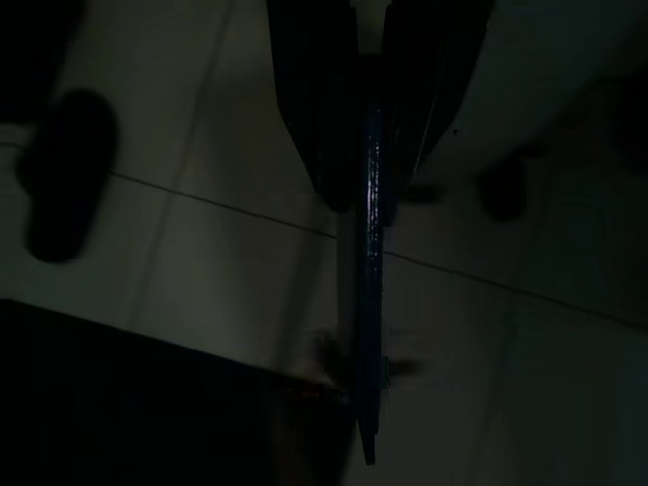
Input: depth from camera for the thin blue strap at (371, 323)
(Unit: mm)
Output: About 84 millimetres.
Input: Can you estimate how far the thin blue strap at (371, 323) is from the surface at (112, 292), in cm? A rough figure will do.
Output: About 64 centimetres.
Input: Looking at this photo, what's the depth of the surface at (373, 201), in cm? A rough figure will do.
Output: About 8 centimetres.
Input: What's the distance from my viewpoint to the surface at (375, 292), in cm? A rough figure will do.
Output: About 8 centimetres.
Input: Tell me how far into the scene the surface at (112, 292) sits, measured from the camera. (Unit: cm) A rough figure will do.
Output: About 62 centimetres.
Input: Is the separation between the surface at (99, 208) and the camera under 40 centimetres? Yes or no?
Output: No.
